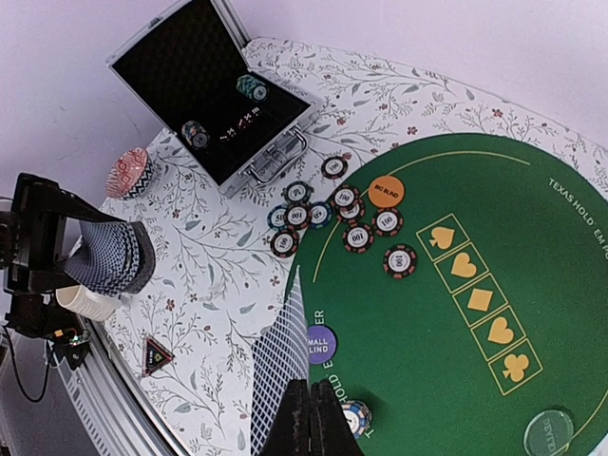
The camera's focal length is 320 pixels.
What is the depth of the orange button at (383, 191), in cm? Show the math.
Real size ≈ 4.9 cm
Edge pixels: (369, 191), (405, 191)
Size in the image = 405 − 369 = 36 px
Distance from the camera = focal length × real size / size in the image = 320 × 4.9 / 36 = 43.6 cm
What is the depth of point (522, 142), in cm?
38.6
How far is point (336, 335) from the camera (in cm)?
36.5
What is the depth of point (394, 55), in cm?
52.1
